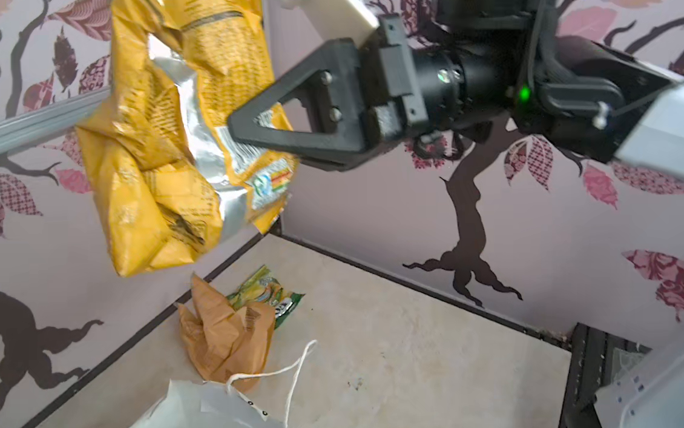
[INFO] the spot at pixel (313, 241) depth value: 108.7 cm
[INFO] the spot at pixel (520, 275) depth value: 82.3 cm
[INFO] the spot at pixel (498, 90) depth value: 29.4 cm
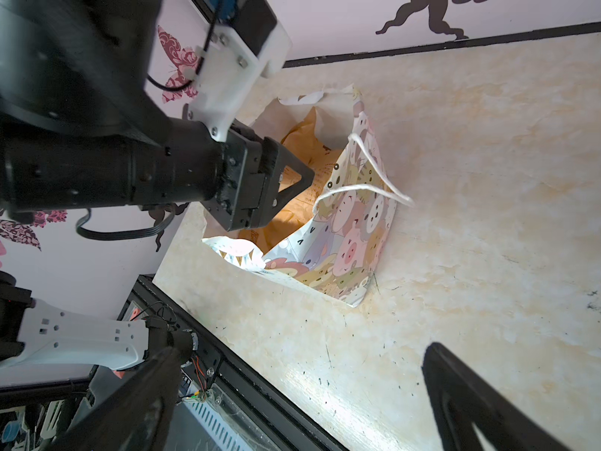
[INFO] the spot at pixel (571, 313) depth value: 31.2 cm
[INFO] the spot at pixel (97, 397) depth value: 66.0 cm
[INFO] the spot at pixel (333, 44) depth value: 66.6 cm
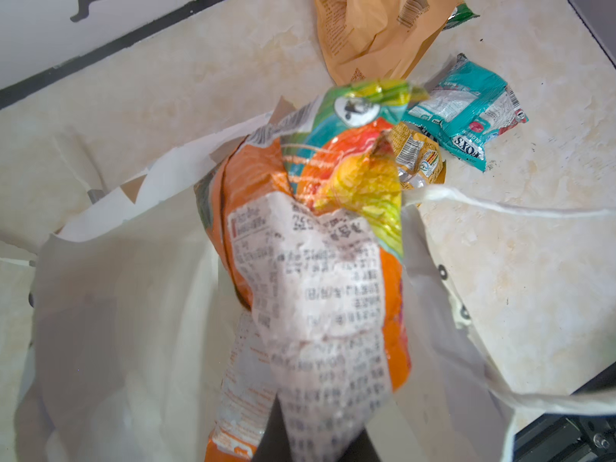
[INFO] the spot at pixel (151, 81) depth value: 37.7 cm
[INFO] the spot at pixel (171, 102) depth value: 37.4 cm
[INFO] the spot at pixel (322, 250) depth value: 5.8 cm
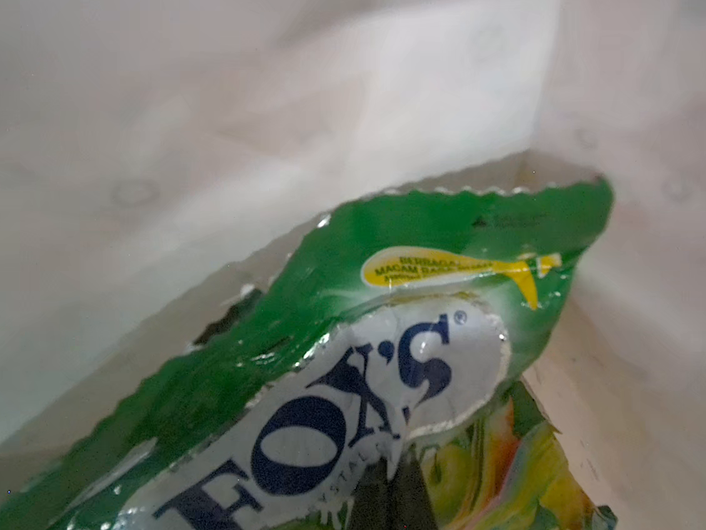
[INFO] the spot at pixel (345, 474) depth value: 9.2 cm
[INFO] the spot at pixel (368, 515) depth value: 7.6 cm
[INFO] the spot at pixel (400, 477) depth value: 8.5 cm
